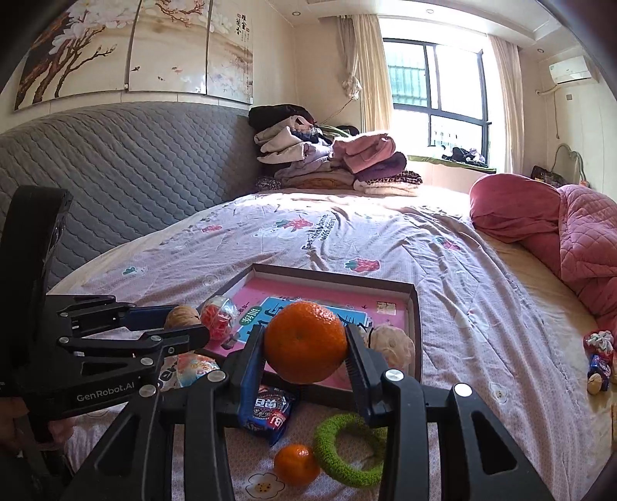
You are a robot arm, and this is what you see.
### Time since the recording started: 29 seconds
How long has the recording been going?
29 seconds

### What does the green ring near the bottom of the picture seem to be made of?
It seems to be made of a fuzzy, fabric-like material.

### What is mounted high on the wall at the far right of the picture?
It is a white air conditioner.

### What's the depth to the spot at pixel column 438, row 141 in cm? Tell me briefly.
Estimated at 265.0 centimetres.

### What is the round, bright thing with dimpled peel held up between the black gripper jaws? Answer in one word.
Orange

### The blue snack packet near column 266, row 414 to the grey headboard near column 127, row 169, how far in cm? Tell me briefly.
Best guess: 91.8 centimetres.

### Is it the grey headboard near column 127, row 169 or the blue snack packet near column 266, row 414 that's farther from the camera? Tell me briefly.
It would be the grey headboard.

